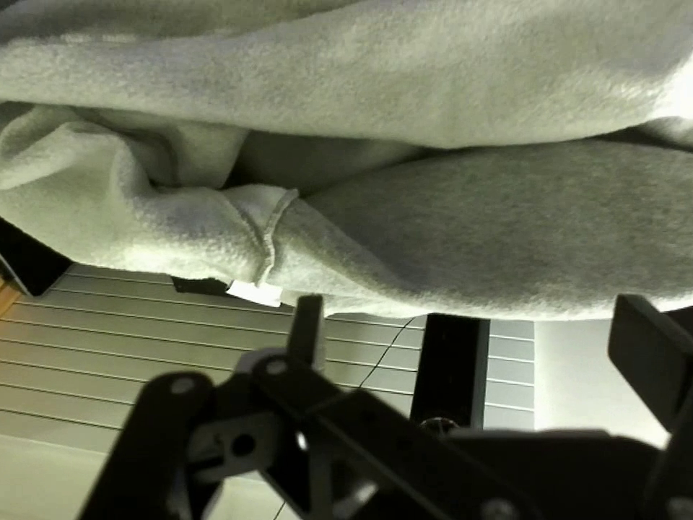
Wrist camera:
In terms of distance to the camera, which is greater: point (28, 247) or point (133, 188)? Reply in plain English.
Between point (28, 247) and point (133, 188), the more distant from the lens is point (28, 247).
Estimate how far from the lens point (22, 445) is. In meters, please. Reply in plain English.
Seen from the camera, point (22, 445) lies at a depth of 1.44m.
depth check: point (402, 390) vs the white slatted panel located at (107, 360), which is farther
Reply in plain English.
Looking at point (402, 390) and the white slatted panel located at (107, 360), the one further back is the white slatted panel located at (107, 360).
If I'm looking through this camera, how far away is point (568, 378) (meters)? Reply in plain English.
The camera is separated from point (568, 378) by 1.36m.
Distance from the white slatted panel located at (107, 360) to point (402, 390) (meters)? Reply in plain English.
Measured in 3D, the distance from point (402, 390) to the white slatted panel located at (107, 360) is 0.86m.
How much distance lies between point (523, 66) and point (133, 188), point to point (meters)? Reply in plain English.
Measured in 3D, the distance from point (523, 66) to point (133, 188) is 0.21m.
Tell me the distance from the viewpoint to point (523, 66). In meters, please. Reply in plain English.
Measured from the camera, point (523, 66) is 0.28m away.
